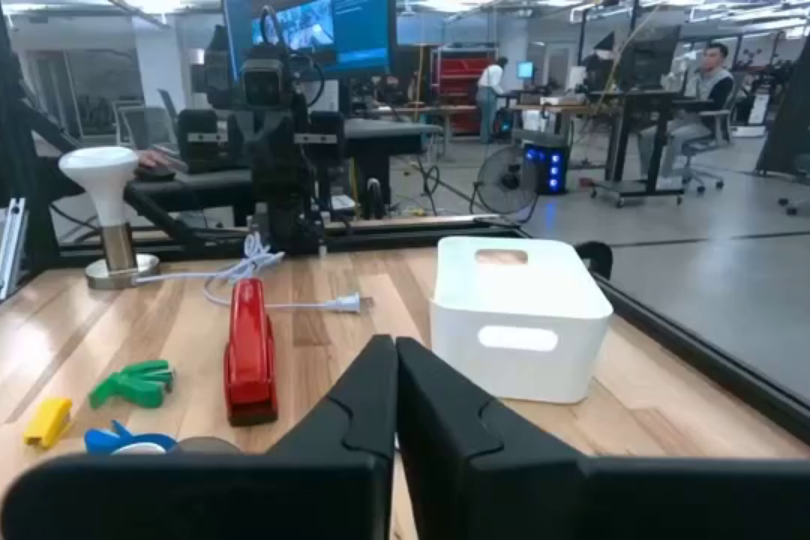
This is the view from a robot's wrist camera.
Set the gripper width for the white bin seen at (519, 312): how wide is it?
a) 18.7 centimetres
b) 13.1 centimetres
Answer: b)
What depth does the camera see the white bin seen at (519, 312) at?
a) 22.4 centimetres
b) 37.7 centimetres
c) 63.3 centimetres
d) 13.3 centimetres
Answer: b)
